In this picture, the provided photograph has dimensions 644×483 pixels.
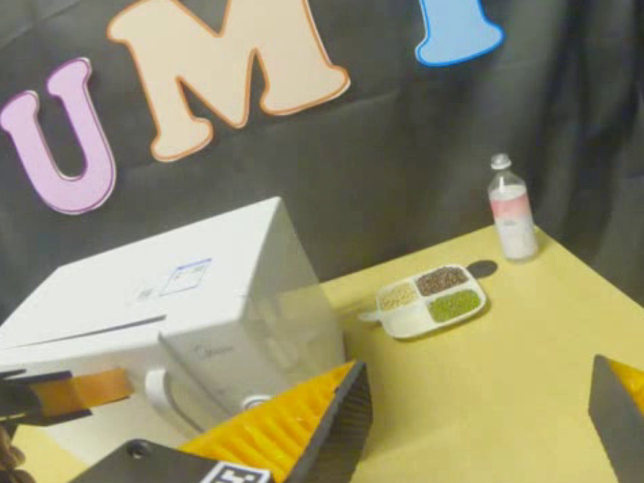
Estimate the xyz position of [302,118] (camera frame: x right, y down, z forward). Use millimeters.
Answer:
(-42, -237, 729)

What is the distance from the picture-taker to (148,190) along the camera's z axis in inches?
30.88

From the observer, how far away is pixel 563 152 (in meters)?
0.75

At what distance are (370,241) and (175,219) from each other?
0.38 meters

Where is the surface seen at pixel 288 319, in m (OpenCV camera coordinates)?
(-0.038, 0.091, 0.444)

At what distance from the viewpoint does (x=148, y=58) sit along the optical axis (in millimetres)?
678

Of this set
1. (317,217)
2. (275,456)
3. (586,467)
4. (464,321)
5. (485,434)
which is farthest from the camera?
(317,217)

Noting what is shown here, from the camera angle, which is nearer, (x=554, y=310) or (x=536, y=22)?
(x=554, y=310)

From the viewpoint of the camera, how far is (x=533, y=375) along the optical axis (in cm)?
44.1

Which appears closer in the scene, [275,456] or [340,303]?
[275,456]

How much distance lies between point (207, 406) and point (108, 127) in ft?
2.04

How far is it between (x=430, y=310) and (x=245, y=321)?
1.228ft

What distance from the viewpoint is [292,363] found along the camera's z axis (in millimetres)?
396

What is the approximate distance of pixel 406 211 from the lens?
31.74 inches

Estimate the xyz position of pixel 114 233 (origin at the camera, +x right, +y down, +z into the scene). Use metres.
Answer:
(-0.438, -0.004, 0.826)

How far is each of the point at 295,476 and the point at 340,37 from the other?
734 millimetres

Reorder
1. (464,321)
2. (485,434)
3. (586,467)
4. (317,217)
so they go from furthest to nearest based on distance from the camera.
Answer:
(317,217), (464,321), (485,434), (586,467)

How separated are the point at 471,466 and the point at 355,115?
62.9 centimetres

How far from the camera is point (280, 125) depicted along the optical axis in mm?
732

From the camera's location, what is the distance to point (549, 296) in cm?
55.9

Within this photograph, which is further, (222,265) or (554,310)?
(554,310)

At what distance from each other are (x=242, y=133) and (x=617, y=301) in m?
0.67

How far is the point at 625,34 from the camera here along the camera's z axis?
62.4 centimetres
